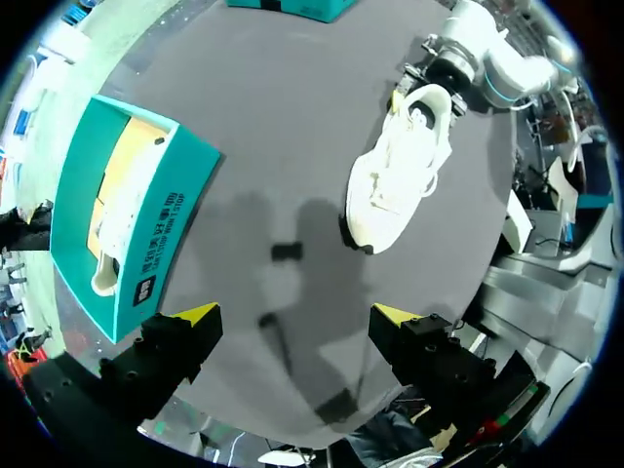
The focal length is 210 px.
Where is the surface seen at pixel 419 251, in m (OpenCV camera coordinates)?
(0.212, 0.033, 0.340)

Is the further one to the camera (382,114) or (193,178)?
(382,114)

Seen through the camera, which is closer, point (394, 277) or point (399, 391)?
point (394, 277)

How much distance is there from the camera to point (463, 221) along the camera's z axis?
0.338m

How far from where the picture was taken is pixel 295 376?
1.176 feet

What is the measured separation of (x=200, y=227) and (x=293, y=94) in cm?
28.6

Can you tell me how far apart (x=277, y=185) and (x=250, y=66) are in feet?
0.842

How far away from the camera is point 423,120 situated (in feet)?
0.890

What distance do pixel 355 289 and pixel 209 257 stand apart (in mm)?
259

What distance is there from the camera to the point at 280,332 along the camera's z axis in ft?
1.138

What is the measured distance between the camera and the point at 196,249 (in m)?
0.327

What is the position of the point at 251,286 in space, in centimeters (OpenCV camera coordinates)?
(-9.2, 9.0, 33.6)

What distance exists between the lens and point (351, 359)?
35.7 centimetres

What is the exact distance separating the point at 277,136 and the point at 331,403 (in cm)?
58.1

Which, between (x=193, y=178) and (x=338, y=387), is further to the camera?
(x=338, y=387)

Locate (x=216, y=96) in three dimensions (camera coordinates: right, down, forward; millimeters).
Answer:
(-165, -257, 298)

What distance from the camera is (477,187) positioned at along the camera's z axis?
332mm

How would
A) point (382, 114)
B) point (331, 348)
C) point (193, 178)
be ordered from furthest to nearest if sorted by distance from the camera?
point (331, 348) > point (382, 114) > point (193, 178)

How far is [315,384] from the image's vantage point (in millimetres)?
362

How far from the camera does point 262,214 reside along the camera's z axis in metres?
0.325

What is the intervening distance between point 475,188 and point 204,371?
737 mm

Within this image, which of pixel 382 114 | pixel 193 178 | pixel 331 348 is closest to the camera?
pixel 193 178

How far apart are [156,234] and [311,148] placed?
274 mm
